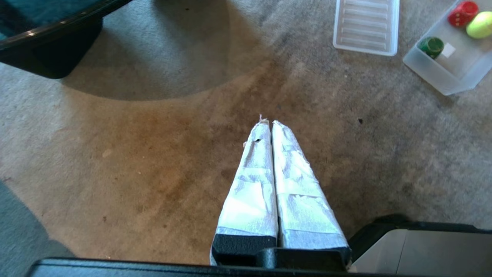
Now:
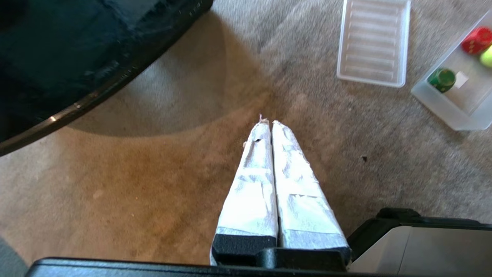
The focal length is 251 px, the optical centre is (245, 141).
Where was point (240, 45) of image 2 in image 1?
[243, 19]
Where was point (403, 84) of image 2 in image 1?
[395, 53]
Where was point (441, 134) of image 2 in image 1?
[432, 99]
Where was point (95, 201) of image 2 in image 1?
[104, 160]
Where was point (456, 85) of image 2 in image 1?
[445, 54]
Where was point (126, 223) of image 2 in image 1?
[133, 180]
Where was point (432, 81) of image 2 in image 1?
[422, 48]
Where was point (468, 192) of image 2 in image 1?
[459, 152]
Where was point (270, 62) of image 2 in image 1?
[271, 34]
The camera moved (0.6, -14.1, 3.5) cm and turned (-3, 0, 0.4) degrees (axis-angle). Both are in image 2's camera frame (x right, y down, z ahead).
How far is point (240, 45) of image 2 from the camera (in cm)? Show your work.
Same point in image 1: (243, 19)
Lens distortion: small
Without the rotation = (243, 19) rotated by (3, 0, -0.4) degrees = (242, 2)
Parallax in y = 2 − 45 = -43 px
Pixels from centre = 2 − 141 = -139 px
Depth = (focal length × move down − pixels from centre × move ahead) ÷ parallax = (251 × (-14.1) − (-139) × 3.5) ÷ (-43) = (-3539.1 − (-486.5)) ÷ (-43) = -3052.6 ÷ (-43) = 71.0 cm
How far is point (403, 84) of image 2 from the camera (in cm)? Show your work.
Same point in image 1: (395, 53)
Lens distortion: small
Without the rotation = (395, 53) rotated by (3, 0, -0.4) degrees = (397, 37)
Parallax in y = 37 − 84 = -47 px
Pixels from centre = 37 − 141 = -104 px
Depth = (focal length × move down − pixels from centre × move ahead) ÷ parallax = (251 × (-14.1) − (-104) × 3.5) ÷ (-47) = (-3539.1 − (-364)) ÷ (-47) = -3175.1 ÷ (-47) = 67.6 cm
